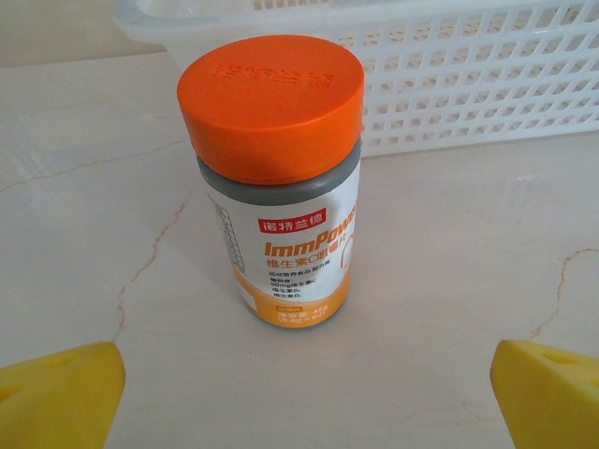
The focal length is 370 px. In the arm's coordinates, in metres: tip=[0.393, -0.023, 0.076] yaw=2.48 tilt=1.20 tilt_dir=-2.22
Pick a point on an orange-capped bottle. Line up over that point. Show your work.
Orange-capped bottle: pixel (276, 187)
Going straight down, the gripper lands at: (312, 427)
Gap right in the picture ≈ -0.006 m
Gap up in the picture ≈ 0.035 m
Picture right, in the arm's axes = (cos(yaw), sin(yaw)) = (cos(2.48), sin(2.48)) = (-0.789, 0.614)
Picture up, in the arm's axes = (-sin(yaw), cos(yaw)) = (-0.614, -0.789)
Move = gap right · picture right + gap up · picture up = -0.006 · (-0.789, 0.614) + 0.035 · (-0.614, -0.789) = (-0.017, -0.031) m
New position = tip + move = (0.393, -0.023) + (-0.017, -0.031) = (0.376, -0.054) m
Distance to move = √((-0.017)² + (-0.031)²) = 0.035 m
Lined up already (within 0.02 m)? 0.035 ≥ 0.02, so no
